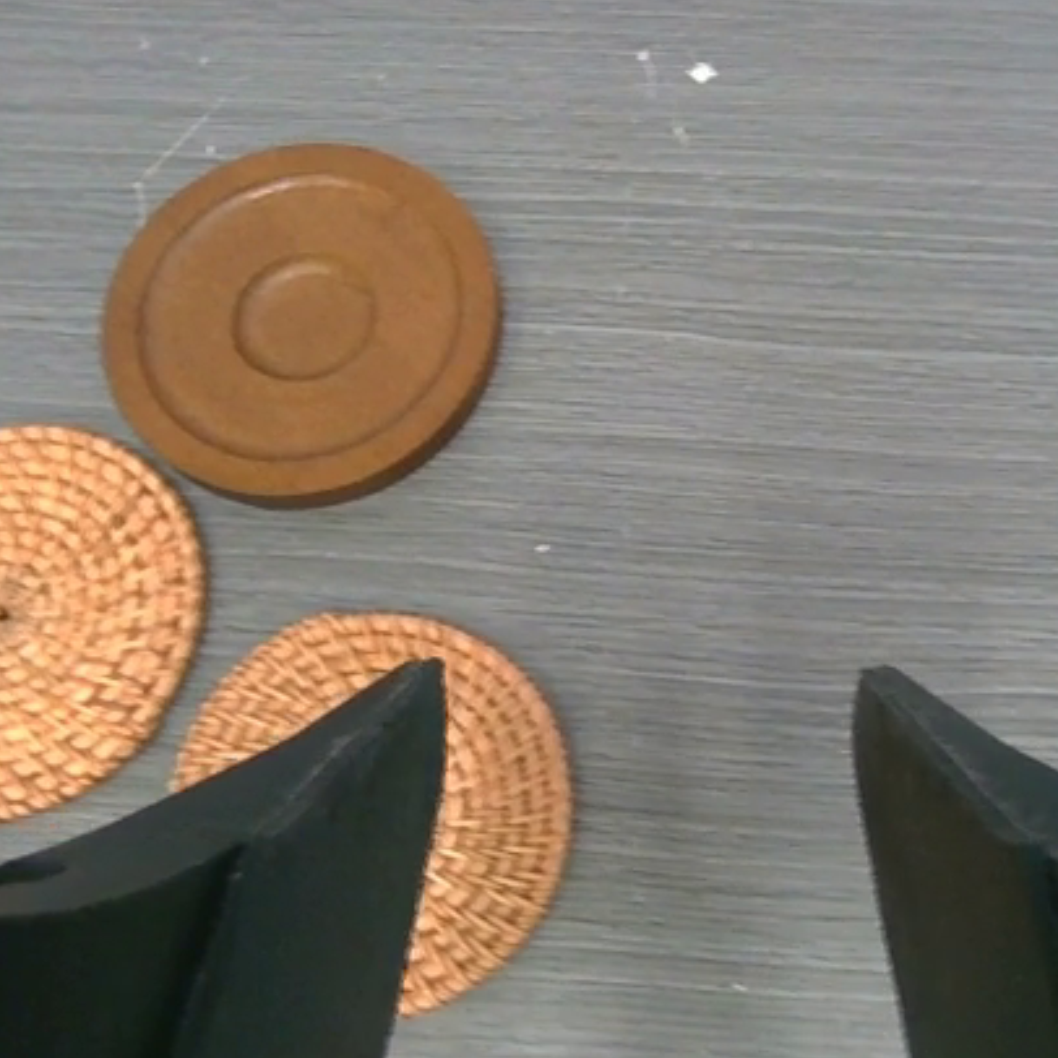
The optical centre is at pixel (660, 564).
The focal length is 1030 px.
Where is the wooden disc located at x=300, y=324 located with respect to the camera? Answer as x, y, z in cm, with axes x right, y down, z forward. (-10.1, -6.7, 28.6)
